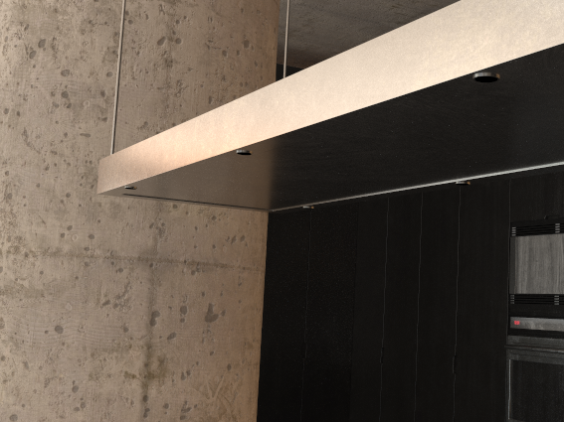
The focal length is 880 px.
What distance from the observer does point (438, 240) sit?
5150 millimetres

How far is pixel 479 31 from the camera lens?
0.96m

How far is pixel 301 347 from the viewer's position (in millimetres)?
5724

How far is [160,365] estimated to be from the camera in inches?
103

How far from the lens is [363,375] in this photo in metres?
5.72

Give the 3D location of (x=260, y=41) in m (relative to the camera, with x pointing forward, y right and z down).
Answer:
(2.97, -0.07, -0.57)

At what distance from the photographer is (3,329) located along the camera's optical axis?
8.52ft

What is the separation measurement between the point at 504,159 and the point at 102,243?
4.69 ft

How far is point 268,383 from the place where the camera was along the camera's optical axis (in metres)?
5.58

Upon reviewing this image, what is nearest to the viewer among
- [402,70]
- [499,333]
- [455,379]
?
[402,70]

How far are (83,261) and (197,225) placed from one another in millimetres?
357

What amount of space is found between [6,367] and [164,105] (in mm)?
889

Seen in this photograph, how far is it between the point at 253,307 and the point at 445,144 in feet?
5.35

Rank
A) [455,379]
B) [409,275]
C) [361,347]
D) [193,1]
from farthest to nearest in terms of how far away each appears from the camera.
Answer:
[361,347] → [409,275] → [455,379] → [193,1]

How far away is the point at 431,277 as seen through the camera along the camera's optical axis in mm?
5177

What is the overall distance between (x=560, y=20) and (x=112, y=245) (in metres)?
1.93

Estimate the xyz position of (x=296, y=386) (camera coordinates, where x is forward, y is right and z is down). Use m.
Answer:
(5.67, 0.10, 1.13)

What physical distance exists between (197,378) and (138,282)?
0.35 metres

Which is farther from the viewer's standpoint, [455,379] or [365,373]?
[365,373]

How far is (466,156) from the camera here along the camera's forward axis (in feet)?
4.88

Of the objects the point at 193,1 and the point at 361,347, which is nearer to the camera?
the point at 193,1

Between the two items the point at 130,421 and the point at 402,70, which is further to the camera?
the point at 130,421

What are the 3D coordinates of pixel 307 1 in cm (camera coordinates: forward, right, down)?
(498, 15, -119)
